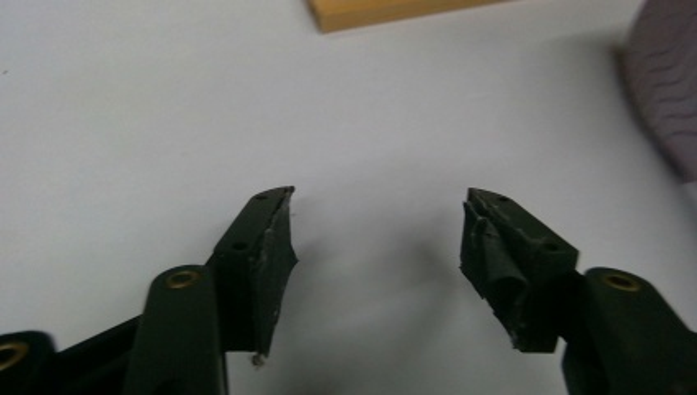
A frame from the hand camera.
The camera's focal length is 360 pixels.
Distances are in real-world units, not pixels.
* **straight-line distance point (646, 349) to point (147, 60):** 18.0cm
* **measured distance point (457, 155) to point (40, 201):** 14.3cm
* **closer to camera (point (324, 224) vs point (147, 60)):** point (324, 224)
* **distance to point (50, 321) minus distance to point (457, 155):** -3.8cm
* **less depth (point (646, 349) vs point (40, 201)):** point (646, 349)
